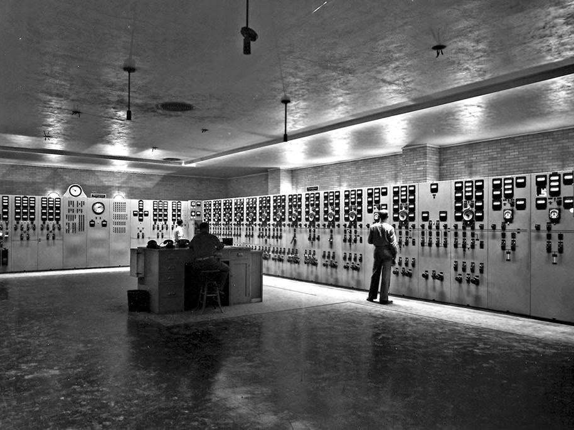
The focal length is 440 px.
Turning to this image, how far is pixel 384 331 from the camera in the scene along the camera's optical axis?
6.67m

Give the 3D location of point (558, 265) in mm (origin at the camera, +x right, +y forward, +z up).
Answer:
(4655, 7574, -868)

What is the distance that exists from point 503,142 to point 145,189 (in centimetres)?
1375

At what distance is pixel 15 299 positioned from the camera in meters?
9.03

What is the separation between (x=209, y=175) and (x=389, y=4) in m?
15.6

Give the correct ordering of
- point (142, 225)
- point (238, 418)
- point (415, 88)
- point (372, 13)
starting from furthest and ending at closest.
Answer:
point (142, 225) > point (415, 88) > point (372, 13) > point (238, 418)

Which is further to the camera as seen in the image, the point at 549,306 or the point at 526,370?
the point at 549,306

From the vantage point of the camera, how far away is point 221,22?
5.01m

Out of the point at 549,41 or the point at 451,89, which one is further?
the point at 451,89

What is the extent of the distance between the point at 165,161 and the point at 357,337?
1150cm

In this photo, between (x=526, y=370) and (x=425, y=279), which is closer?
(x=526, y=370)

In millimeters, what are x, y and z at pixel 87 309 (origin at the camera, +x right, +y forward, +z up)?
(-3696, 8046, -1760)

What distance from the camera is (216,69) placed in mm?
6514

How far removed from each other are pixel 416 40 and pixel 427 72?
1.22 metres

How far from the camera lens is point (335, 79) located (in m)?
6.95

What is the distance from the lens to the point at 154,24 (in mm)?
5027

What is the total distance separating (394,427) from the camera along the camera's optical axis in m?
3.48

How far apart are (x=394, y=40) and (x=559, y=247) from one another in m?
4.79

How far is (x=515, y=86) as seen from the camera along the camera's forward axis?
704 cm

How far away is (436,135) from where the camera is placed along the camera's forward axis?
34.9 ft

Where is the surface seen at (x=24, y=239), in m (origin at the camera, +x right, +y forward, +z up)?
(-8.43, 13.90, -0.77)

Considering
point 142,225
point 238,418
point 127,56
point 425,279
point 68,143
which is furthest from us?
point 142,225

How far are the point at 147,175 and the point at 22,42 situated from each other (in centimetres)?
1344
